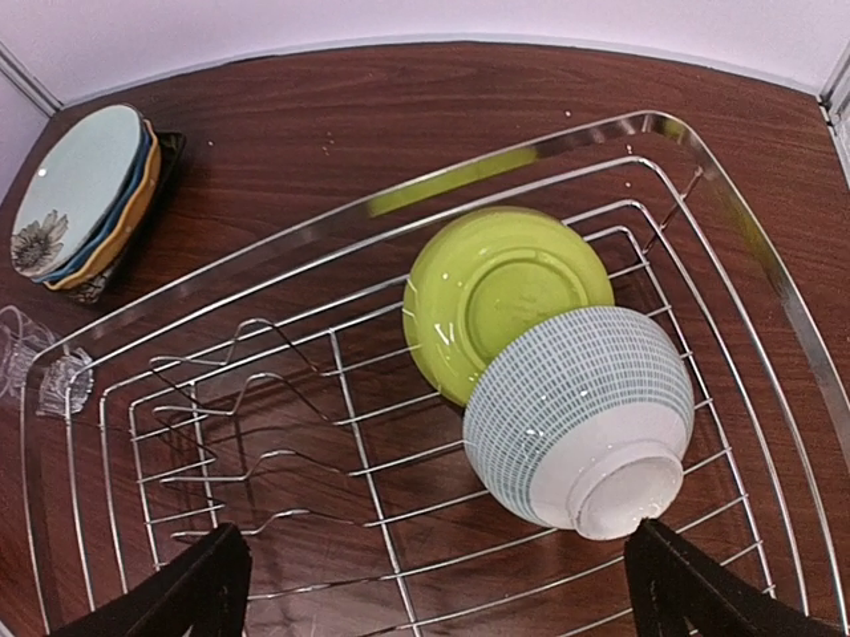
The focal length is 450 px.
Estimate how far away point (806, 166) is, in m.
0.279
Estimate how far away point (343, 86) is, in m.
0.387
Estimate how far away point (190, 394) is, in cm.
29.8
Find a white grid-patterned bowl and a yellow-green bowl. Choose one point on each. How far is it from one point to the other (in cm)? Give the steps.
White grid-patterned bowl: at (585, 418), depth ≈ 15.4 cm
Yellow-green bowl: at (498, 292), depth ≈ 19.2 cm
Offset across the image ≈ 5.4 cm
Depth offset = 19.2 − 15.4 = 3.8 cm
Total distance = √(offset across the image² + depth offset²) = √(5.4² + 3.8²) = 6.6 cm
